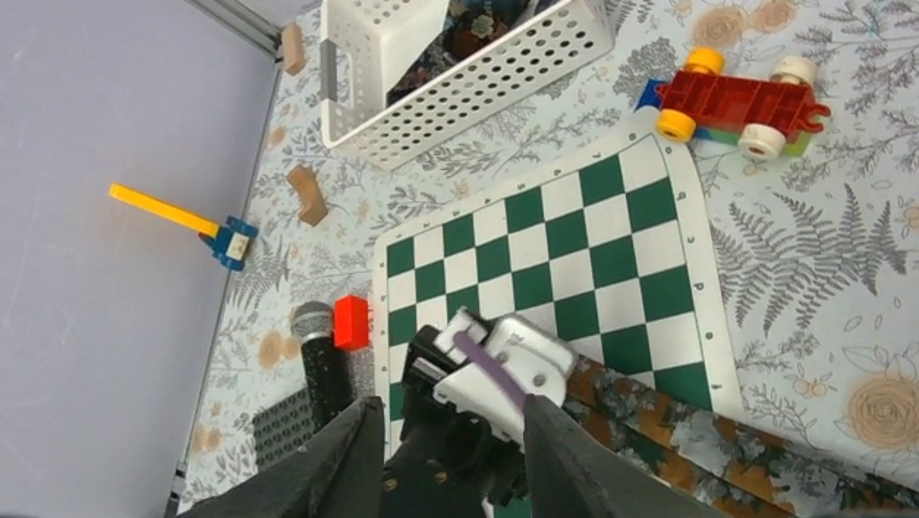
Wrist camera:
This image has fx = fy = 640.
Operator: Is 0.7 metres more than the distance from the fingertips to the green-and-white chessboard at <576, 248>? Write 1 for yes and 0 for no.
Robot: 1
